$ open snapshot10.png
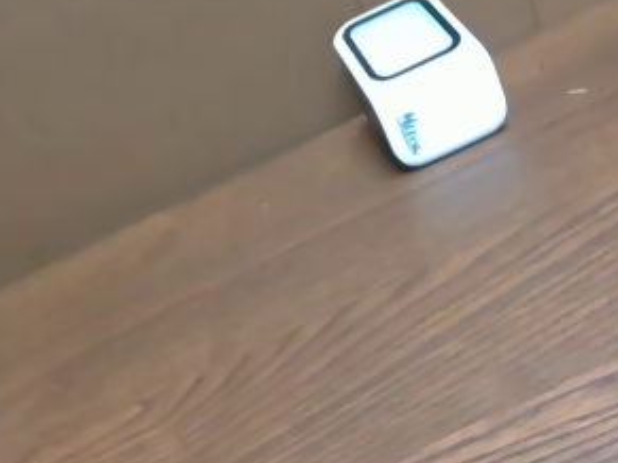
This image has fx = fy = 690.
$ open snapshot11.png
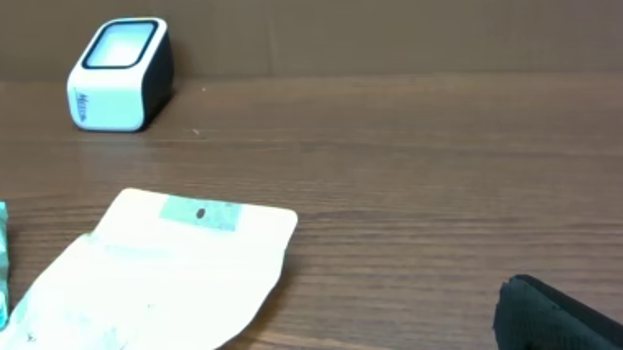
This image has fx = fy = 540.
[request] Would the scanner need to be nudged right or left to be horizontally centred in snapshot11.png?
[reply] right
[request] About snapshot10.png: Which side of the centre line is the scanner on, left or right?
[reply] right
